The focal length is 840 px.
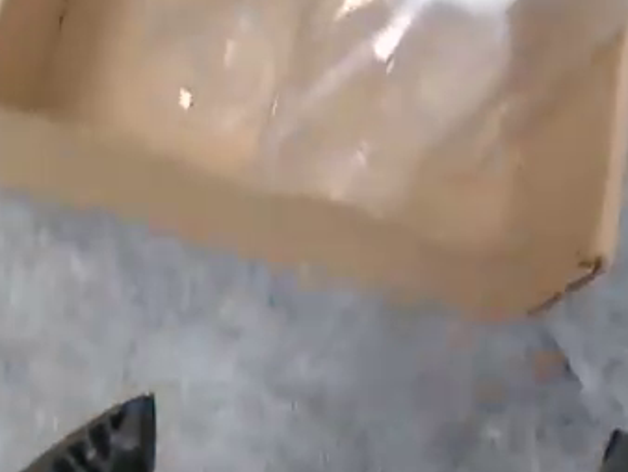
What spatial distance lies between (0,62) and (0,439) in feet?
0.315

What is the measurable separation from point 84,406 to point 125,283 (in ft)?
0.117

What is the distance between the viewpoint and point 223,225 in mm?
226

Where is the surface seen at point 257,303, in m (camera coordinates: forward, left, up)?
(0.234, 0.016, -0.019)

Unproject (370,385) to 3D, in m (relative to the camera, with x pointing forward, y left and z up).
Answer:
(0.231, -0.016, -0.041)

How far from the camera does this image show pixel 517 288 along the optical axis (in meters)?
0.225

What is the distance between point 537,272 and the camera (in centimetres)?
21.3

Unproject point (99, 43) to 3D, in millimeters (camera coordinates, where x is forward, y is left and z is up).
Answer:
(258, 66, 59)

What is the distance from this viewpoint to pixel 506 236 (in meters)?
0.257

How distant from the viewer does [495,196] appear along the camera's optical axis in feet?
0.873

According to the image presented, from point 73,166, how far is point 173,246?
3.7cm

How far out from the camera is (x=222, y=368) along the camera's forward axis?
0.737 feet

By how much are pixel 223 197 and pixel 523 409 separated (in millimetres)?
103

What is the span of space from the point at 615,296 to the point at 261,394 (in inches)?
4.37

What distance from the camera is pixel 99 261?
0.754 ft

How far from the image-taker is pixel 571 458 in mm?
234

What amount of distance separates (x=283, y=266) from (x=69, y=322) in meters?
0.062

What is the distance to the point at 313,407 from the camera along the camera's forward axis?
22.5 cm
